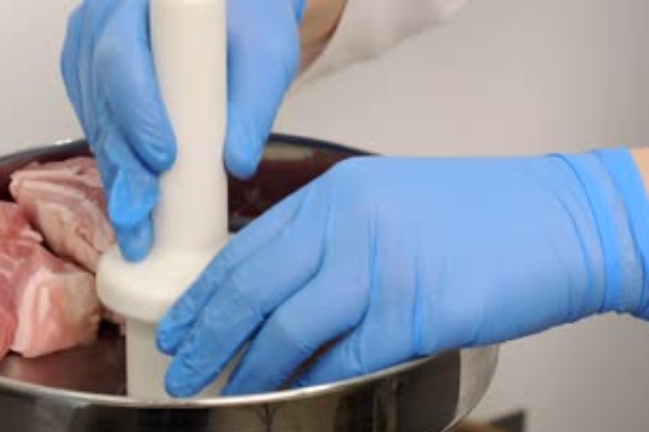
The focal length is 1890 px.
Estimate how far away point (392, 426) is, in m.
0.72
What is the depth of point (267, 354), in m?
0.76
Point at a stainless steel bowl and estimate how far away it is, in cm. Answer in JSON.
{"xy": [126, 430], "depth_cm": 68.4}
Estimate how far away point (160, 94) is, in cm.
77.4
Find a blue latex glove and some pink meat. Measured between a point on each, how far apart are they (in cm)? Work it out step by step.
Blue latex glove: pixel (418, 264), depth: about 79.0 cm
Pink meat: pixel (67, 207), depth: about 87.2 cm
Gap across the image: about 15.7 cm
Depth gap = 87.2 - 79.0 = 8.2 cm
Total distance = sqrt(gap across the image^2 + depth gap^2) = sqrt(15.7^2 + 8.2^2) = 17.7 cm
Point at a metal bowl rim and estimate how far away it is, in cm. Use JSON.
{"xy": [111, 396], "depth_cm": 67.6}
